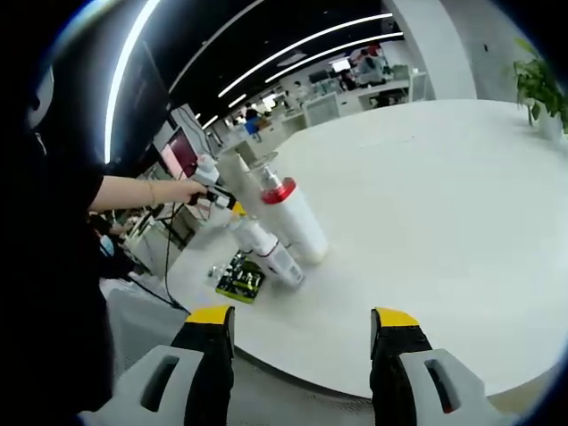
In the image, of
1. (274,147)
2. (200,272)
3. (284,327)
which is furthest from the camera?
(274,147)

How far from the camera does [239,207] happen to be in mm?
516

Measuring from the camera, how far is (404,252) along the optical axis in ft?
0.681

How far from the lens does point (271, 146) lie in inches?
113.56

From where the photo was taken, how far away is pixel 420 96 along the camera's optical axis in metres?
1.232

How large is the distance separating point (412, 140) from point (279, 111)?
203.46 inches

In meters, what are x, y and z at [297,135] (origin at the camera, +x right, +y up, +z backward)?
(0.082, 0.491, -1.117)

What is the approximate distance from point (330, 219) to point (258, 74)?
559.2 centimetres

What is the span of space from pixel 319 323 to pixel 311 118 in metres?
1.877

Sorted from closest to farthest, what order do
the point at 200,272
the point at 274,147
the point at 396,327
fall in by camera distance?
the point at 396,327, the point at 200,272, the point at 274,147

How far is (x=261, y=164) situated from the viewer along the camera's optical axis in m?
0.205

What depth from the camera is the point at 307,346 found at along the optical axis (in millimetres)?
177

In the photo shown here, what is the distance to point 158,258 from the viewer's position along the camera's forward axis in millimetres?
1521

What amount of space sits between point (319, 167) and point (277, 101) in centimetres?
528.2

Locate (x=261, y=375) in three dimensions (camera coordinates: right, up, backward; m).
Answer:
(-0.036, -0.221, -0.186)

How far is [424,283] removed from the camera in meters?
0.160

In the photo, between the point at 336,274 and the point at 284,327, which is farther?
the point at 336,274

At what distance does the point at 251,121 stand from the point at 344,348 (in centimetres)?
336.9

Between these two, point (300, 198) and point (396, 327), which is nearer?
point (396, 327)

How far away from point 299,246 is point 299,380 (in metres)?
0.178

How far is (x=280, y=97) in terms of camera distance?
4765mm

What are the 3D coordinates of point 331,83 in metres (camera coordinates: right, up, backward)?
(1.240, 3.596, -4.187)

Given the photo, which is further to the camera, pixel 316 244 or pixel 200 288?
pixel 200 288
